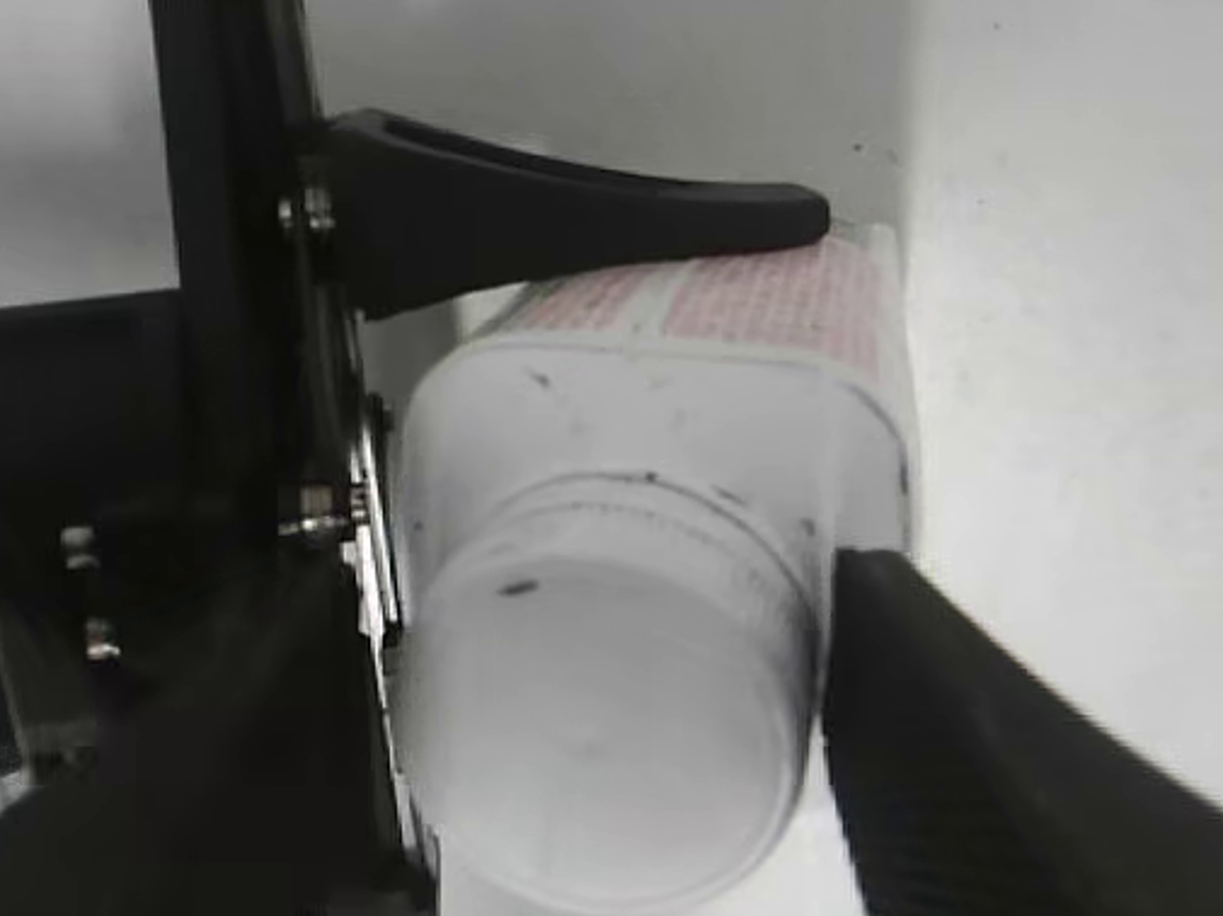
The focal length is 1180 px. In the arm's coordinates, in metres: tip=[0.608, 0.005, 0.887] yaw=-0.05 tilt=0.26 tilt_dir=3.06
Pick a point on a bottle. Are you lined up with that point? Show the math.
Bottle: pixel (640, 461)
Spot straight below the gripper: (595, 641)
Offset right in the picture ≈ 0.004 m
Offset up in the picture ≈ 0.019 m
Picture right, in the arm's axes = (cos(yaw), sin(yaw)) = (cos(-0.05), sin(-0.05)) = (0.999, -0.050)
Picture up, in the arm's axes = (-sin(yaw), cos(yaw)) = (0.050, 0.999)
Move = offset right × picture right + offset up × picture up = 0.004 × (0.999, -0.050) + 0.019 × (0.050, 0.999) = (0.005, 0.019) m
Target = tip + move = (0.608, 0.005) + (0.005, 0.019) = (0.613, 0.024) m
Distance to move = √(0.005² + 0.019²) = 0.01965 m
Lined up (within 0.02 m)? 0.01965 < 0.02, so yes
